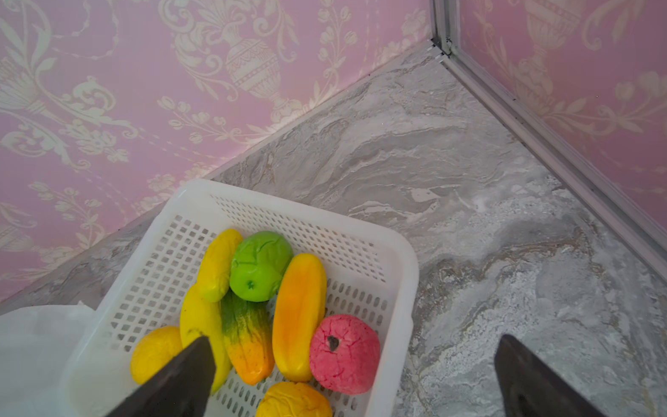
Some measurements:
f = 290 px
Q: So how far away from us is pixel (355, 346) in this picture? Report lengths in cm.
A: 27.4
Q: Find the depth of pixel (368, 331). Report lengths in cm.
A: 29.4
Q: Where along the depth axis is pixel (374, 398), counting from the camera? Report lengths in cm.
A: 21.2
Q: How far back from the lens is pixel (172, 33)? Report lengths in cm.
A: 39.5
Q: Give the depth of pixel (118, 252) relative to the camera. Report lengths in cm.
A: 58.2
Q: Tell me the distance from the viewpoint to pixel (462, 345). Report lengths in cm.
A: 29.0
